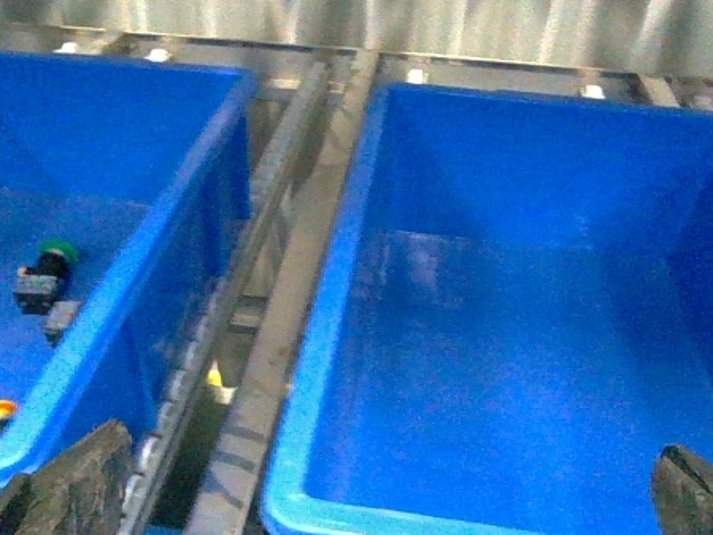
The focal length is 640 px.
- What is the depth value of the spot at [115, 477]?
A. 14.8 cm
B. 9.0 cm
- B.
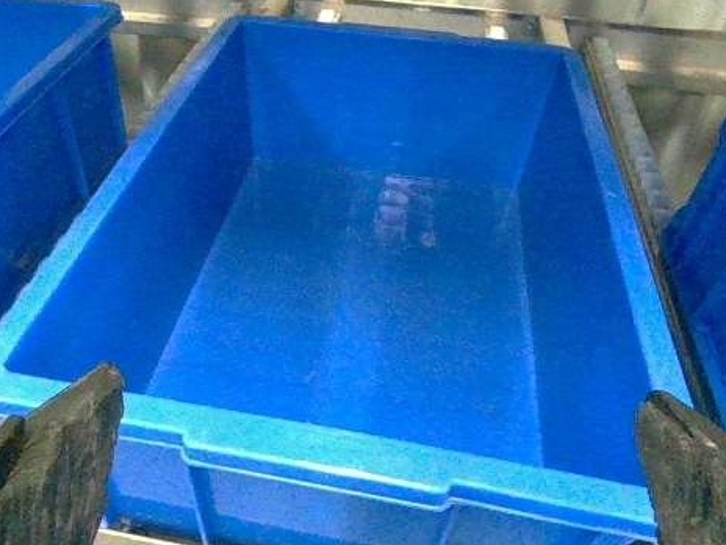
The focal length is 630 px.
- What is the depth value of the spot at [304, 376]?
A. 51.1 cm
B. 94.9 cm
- A.
